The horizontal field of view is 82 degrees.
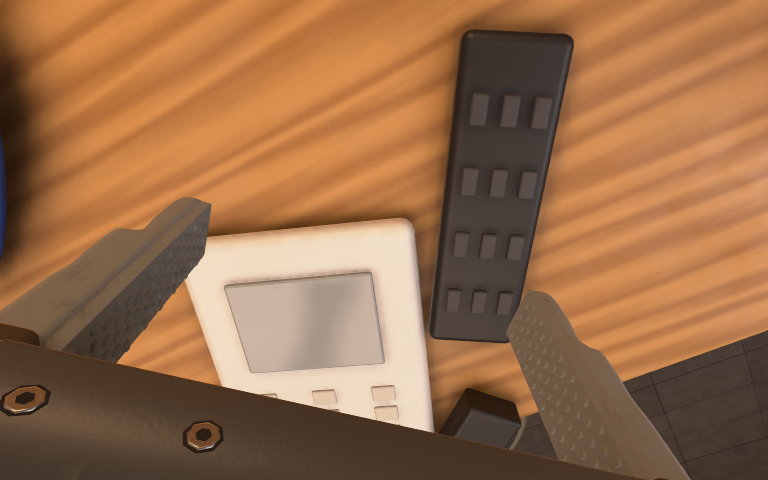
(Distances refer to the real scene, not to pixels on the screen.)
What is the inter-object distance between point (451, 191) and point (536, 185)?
1.96 inches

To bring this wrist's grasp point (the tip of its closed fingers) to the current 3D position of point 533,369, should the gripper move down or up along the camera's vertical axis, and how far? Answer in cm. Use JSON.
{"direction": "down", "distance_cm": 2.9}

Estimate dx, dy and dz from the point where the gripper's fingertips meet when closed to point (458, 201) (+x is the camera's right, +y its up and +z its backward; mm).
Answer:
(50, 34, -113)

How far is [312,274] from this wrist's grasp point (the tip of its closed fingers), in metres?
0.144

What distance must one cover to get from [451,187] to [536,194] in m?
0.051

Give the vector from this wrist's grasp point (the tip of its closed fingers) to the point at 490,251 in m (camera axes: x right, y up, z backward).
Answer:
(0.072, 0.004, -0.121)

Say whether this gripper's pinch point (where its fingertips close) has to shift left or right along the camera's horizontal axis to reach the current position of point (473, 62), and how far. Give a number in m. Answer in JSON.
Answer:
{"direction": "right", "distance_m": 0.053}

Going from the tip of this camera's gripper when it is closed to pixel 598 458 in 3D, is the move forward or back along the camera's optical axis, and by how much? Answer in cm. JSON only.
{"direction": "back", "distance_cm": 5.2}

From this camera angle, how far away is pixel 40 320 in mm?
78

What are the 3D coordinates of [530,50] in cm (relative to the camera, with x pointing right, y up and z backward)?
(7.7, 9.9, -22.9)

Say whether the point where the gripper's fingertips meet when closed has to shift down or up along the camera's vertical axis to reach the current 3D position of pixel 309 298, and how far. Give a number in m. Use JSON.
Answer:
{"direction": "down", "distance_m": 0.028}

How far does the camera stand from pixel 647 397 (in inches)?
51.04

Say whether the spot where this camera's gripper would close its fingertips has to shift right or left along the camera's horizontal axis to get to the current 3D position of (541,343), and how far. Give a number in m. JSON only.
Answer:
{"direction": "right", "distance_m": 0.054}

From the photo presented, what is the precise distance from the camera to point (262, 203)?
0.947 ft

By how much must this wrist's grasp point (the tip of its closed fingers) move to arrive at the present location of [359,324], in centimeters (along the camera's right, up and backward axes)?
(-1.2, -4.7, -14.7)

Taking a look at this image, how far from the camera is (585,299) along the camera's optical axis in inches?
12.25

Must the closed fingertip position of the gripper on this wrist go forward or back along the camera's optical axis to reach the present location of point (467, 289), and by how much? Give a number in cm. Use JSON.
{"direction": "forward", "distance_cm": 13.8}

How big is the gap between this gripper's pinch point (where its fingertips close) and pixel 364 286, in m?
0.136

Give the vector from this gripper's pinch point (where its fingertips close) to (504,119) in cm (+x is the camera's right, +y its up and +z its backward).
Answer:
(7.1, 7.7, -8.8)

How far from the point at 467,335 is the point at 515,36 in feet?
0.620
